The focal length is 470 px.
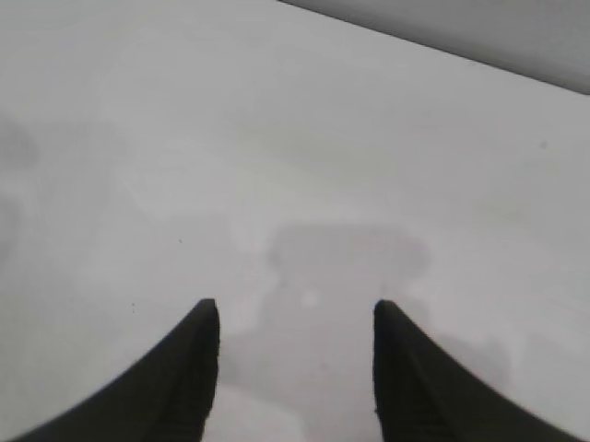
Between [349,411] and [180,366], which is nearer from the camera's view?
[180,366]

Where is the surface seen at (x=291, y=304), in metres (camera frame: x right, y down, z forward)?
(-0.003, 0.050, 0.251)

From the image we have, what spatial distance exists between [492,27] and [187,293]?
0.746 feet

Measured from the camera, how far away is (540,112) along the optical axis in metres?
0.26

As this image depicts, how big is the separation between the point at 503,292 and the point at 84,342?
223mm

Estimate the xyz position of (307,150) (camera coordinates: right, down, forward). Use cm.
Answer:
(0.5, -3.4, 26.6)

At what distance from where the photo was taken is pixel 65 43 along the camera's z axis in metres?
0.30

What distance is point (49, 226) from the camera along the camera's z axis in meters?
0.28

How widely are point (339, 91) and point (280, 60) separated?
0.133ft

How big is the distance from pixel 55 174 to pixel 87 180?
20 mm

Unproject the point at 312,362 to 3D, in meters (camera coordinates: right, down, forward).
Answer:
(0.007, 0.078, 0.245)

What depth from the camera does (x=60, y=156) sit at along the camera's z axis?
0.28 m

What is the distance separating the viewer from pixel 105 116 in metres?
0.28

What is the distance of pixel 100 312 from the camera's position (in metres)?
0.26

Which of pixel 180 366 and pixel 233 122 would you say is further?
pixel 233 122

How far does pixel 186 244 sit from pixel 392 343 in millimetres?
183

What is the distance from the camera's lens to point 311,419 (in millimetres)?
240

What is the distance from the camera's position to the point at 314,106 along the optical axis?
270 millimetres

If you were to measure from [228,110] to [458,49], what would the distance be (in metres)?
0.14

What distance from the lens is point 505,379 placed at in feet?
0.76
